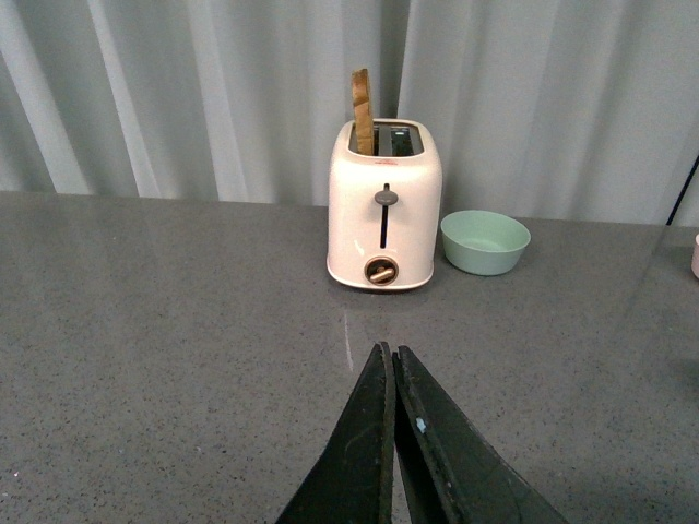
<question>From this photo, how wide is the cream toaster at (x=384, y=197), in centimetres?</question>
<answer>12 cm.</answer>
<question>Depth-wise, which is further back, the cream toaster at (x=384, y=197) or the green bowl at (x=496, y=237)?</question>
<answer>The green bowl.</answer>
<question>distance the green bowl at (x=496, y=237) and the cream toaster at (x=384, y=197)
I need it in centimetres.</question>
<answer>27 cm.</answer>
